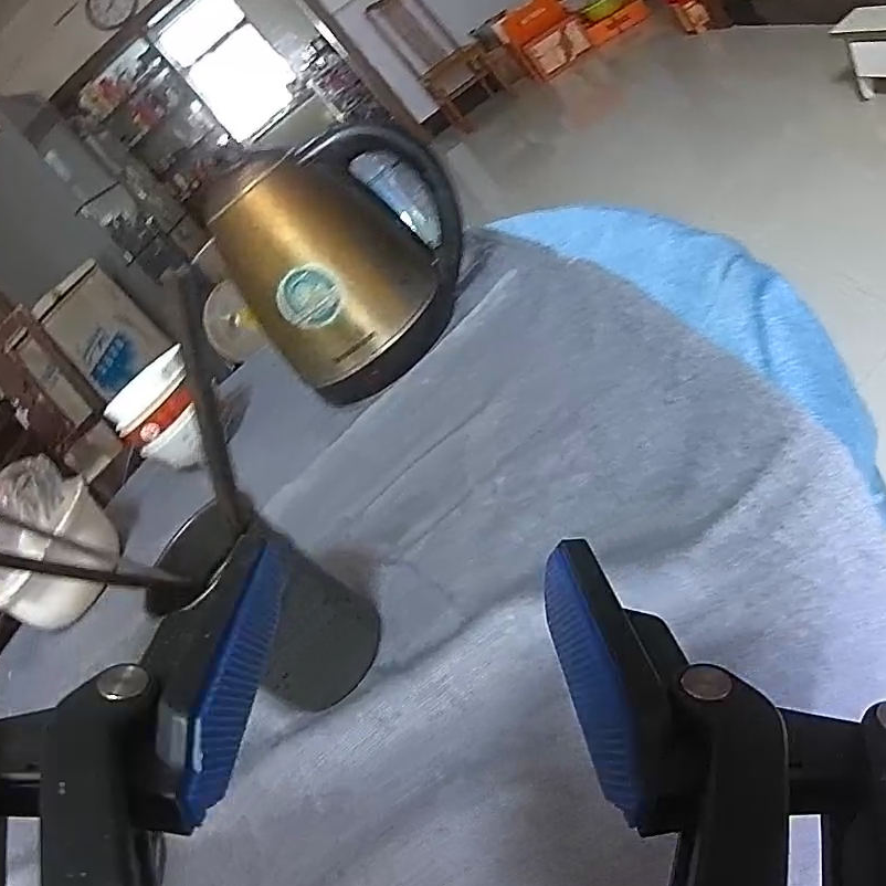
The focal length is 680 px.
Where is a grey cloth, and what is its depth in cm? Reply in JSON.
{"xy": [421, 852], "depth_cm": 22.0}
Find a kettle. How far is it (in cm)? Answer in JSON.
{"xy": [340, 284], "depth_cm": 52.6}
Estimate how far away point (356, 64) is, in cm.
427.2
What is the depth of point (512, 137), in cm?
331.2
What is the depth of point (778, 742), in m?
0.062
